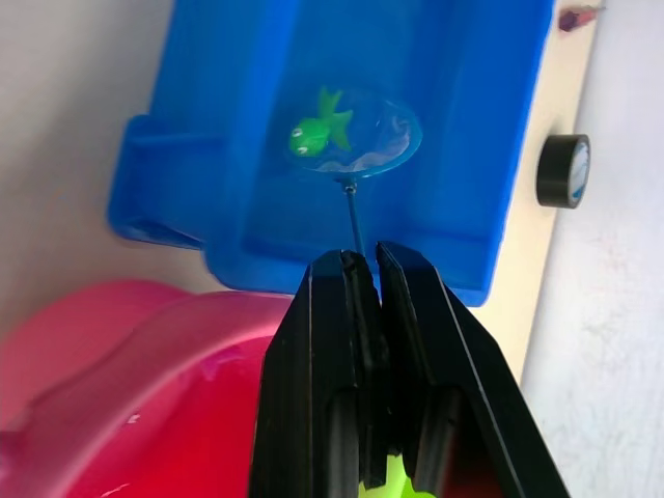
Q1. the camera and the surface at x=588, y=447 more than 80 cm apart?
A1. no

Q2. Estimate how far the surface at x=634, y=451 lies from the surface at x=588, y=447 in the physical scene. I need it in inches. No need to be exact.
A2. approx 2 in

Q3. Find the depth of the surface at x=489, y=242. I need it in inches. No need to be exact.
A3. Close to 9 in.

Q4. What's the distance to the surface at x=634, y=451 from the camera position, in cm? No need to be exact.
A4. 53 cm or so.

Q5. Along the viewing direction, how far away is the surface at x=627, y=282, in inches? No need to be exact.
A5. 21 in from the camera.

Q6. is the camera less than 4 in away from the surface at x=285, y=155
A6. no

